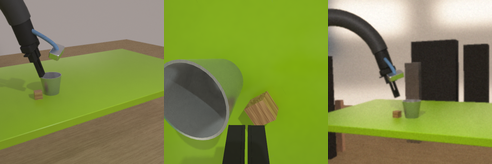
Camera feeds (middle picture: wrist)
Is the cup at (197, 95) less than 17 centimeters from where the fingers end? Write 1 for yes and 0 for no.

1

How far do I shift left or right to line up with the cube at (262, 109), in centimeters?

right 1.9 centimeters

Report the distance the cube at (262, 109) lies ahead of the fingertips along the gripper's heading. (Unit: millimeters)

64 millimeters

